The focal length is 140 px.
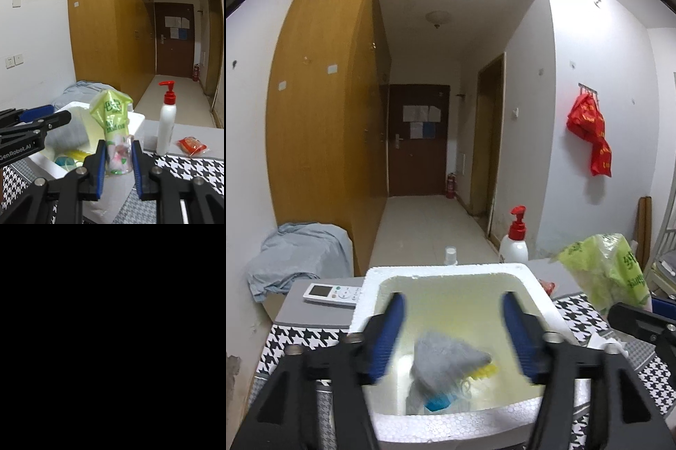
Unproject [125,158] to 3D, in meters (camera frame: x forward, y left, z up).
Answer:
(0.104, -0.010, -0.036)

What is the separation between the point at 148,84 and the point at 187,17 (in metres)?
2.11

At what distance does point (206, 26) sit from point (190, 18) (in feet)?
2.77

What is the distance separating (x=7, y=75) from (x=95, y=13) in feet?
3.35

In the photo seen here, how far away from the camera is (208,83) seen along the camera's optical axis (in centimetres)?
218.3

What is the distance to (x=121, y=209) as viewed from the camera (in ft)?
0.78

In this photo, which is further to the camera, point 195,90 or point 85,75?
point 195,90

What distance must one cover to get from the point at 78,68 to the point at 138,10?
126.5 cm

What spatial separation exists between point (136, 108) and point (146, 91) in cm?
69.2

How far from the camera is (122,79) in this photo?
1497 mm

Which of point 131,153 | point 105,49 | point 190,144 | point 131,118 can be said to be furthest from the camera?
point 105,49

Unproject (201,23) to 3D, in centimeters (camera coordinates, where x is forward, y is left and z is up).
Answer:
(226.8, -209.8, 207.9)

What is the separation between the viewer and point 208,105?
6.451ft

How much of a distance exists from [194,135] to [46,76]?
4.360 feet

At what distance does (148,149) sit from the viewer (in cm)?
38.3

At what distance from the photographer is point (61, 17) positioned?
119.2cm

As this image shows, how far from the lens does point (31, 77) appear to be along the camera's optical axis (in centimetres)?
108.6

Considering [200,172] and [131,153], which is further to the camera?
[200,172]

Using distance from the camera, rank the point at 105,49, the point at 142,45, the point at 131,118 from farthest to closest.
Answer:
the point at 142,45 → the point at 105,49 → the point at 131,118

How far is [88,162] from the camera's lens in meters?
0.09

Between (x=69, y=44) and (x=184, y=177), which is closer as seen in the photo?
(x=184, y=177)

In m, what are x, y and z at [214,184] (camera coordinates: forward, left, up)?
(0.233, -0.245, -0.179)

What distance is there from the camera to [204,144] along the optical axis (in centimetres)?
35.6
